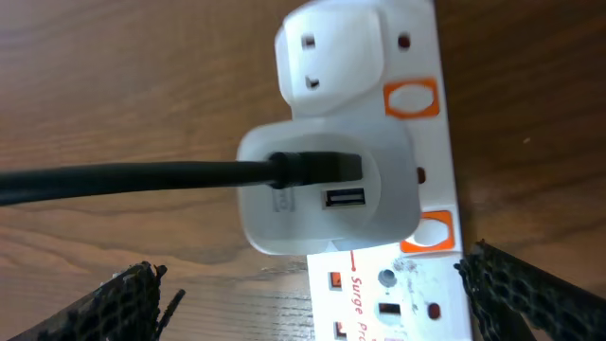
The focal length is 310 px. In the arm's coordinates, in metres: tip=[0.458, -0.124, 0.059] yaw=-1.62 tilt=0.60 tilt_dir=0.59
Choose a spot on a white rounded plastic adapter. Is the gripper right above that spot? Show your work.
White rounded plastic adapter: pixel (294, 226)
Spot straight below the gripper: (338, 251)
Gap right in the picture: about -0.007 m
Gap up in the picture: about 0.015 m
Picture right, in the arm's axes = (cos(yaw), sin(yaw)) = (cos(-1.62), sin(-1.62)) = (-0.049, -0.999)
Picture up, in the arm's axes = (-sin(yaw), cos(yaw)) = (0.999, -0.049)
Move = gap right * picture right + gap up * picture up = -0.007 * (-0.049, -0.999) + 0.015 * (0.999, -0.049) = (0.015, 0.006) m
Target = tip + move = (0.458, -0.124) + (0.015, 0.006) = (0.473, -0.118) m
Distance to move = sqrt(0.015^2 + 0.006^2) = 0.016 m
Lined up (within 0.02 m)? 0.016 < 0.02, so yes
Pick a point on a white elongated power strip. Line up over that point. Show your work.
White elongated power strip: pixel (388, 293)
Spot straight below the gripper: (338, 251)
Gap right in the picture: about 0.022 m
Gap up in the picture: about -0.016 m
Picture right, in the arm's axes = (cos(yaw), sin(yaw)) = (cos(-1.62), sin(-1.62)) = (-0.049, -0.999)
Picture up, in the arm's axes = (-sin(yaw), cos(yaw)) = (0.999, -0.049)
Move = gap right * picture right + gap up * picture up = 0.022 * (-0.049, -0.999) + (-0.016) * (0.999, -0.049) = (-0.017, -0.021) m
Target = tip + move = (0.458, -0.124) + (-0.017, -0.021) = (0.441, -0.145) m
Distance to move = sqrt((-0.017)^2 + (-0.021)^2) = 0.027 m
Lined up before the move (within 0.02 m)? 0.027 >= 0.02, so no
